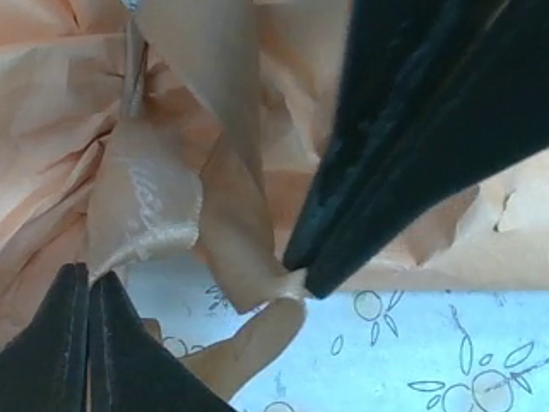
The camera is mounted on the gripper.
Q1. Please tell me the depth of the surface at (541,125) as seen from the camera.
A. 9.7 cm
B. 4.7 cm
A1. A

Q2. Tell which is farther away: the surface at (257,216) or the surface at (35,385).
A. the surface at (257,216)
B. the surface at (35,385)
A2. A

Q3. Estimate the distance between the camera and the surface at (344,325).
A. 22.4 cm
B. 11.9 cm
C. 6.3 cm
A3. A

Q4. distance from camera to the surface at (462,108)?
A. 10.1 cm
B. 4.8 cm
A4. A

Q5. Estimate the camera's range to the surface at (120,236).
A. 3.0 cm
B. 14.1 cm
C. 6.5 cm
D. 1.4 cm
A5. B

